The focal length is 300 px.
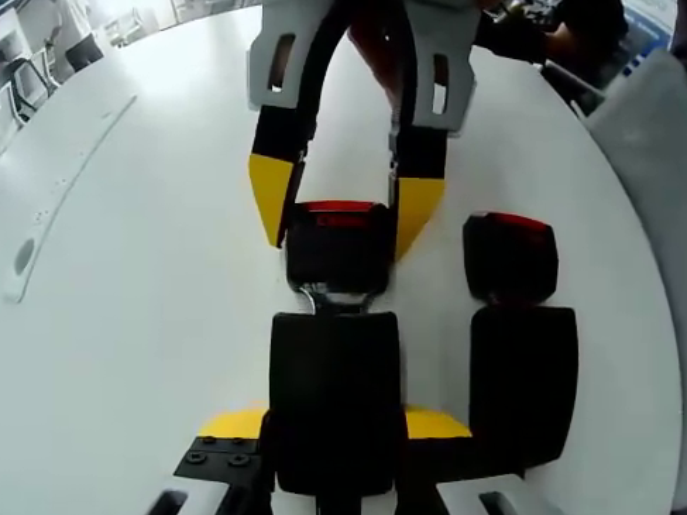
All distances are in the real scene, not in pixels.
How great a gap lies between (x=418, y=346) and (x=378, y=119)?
0.565 ft

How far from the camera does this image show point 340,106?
0.743ft

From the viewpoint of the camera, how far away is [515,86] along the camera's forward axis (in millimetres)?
267

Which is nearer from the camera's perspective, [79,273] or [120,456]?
[120,456]

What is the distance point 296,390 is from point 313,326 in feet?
0.081

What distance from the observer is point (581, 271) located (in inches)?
6.03

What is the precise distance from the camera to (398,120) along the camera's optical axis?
4.71 inches

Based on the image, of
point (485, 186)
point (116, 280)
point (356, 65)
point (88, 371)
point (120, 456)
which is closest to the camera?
point (120, 456)

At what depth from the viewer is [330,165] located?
191 millimetres

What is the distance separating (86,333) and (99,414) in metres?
0.053

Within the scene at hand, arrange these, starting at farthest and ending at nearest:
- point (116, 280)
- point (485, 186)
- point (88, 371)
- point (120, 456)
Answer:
point (485, 186)
point (116, 280)
point (88, 371)
point (120, 456)

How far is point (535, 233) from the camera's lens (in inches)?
5.14

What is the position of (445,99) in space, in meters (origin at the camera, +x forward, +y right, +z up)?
(0.115, 0.046, 0.071)

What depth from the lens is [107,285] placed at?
14.9 cm

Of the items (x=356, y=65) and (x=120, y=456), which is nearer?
(x=120, y=456)

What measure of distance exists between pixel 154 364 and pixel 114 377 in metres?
0.031

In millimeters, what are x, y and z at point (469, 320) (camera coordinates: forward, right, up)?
(141, 64, -32)

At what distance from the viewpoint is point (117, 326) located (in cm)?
13.6

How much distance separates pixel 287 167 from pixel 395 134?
50mm

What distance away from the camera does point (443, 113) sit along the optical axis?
115 mm

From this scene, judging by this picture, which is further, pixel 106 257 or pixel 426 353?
pixel 106 257

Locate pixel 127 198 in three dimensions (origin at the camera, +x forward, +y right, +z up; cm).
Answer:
(18.4, -16.7, 4.8)

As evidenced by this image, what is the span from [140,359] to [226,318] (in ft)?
0.190
